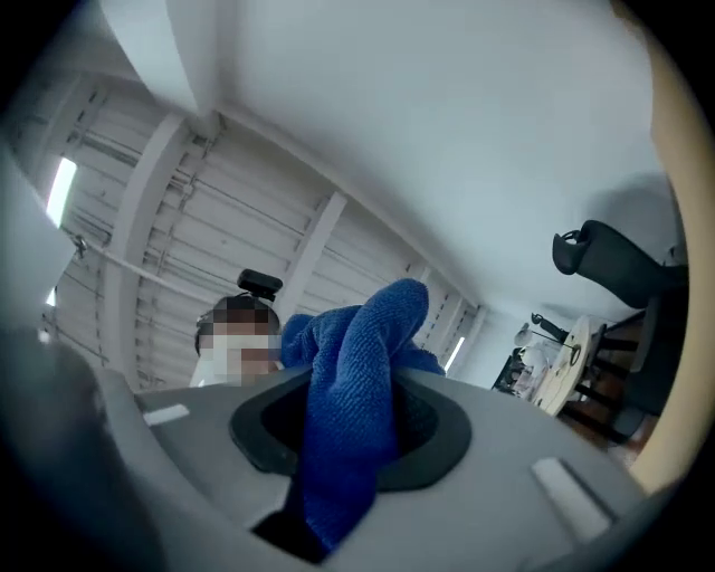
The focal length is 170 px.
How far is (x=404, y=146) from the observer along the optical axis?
0.78m

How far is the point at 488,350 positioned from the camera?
303.1 centimetres

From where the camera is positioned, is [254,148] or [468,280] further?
[468,280]

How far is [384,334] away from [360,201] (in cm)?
158.8

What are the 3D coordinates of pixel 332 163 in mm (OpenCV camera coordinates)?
(-202, -971, 1210)

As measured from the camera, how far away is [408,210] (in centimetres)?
140.6

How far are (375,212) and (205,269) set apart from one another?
5.735 feet

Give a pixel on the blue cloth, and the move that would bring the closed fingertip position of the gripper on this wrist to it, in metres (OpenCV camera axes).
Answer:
(380,325), offset (0.019, -0.030, -0.019)

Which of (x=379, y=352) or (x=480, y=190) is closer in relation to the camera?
(x=379, y=352)

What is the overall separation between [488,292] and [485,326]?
168.7cm

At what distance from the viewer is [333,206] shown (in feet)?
4.75

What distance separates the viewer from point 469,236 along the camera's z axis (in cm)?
126.4

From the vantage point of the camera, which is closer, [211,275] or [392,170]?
[392,170]

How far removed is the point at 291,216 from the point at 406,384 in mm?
1778

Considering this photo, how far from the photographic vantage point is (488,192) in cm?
76.1

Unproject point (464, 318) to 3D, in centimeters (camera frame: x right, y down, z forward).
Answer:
(256.6, 88.3, 360.5)

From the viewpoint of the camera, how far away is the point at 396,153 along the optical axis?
0.85 metres

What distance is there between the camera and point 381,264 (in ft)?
7.27
